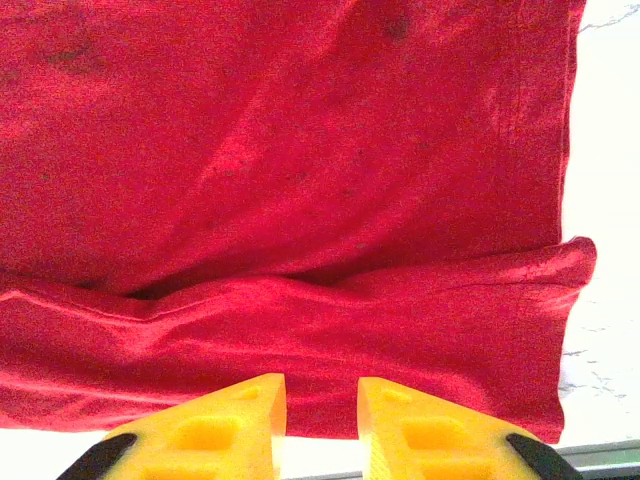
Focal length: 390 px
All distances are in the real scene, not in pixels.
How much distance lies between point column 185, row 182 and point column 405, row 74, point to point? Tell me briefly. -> It comes to 10.6 cm.
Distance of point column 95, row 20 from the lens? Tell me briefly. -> Around 15.5 cm.
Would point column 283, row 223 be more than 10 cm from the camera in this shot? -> yes
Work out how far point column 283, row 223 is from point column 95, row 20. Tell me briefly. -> 11.1 cm
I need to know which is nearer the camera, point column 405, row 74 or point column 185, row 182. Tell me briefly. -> It looks like point column 405, row 74 is nearer.
